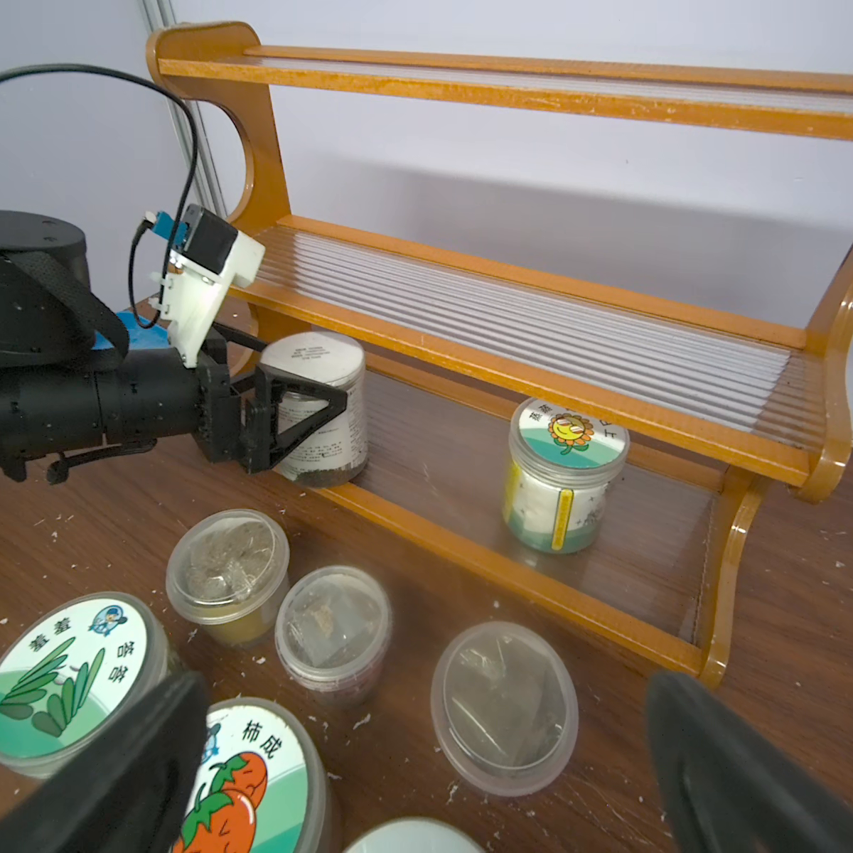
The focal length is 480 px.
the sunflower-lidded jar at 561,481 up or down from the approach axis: down
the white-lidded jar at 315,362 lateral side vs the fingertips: left
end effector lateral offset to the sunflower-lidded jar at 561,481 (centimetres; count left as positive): -11
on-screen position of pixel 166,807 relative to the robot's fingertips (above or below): below
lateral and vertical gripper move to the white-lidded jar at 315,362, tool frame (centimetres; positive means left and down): 8, 4
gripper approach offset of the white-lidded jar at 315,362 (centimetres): 32
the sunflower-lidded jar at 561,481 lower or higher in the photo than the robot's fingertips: higher
